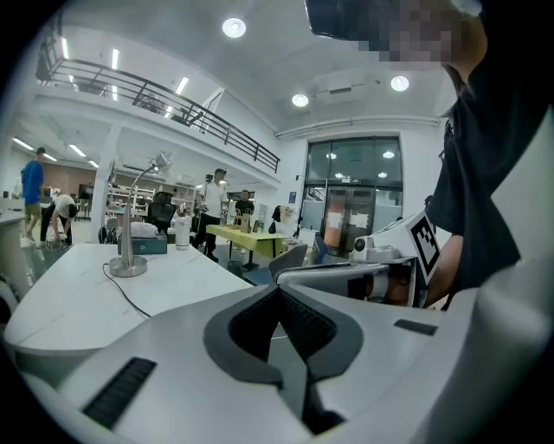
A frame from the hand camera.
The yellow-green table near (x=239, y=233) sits 170 centimetres from the camera.
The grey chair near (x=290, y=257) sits 100 centimetres from the camera.
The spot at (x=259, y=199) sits 595 centimetres from the camera.
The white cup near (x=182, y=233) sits 64 centimetres from the camera.
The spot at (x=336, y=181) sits 435 centimetres from the camera.
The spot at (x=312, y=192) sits 488 centimetres from the camera.
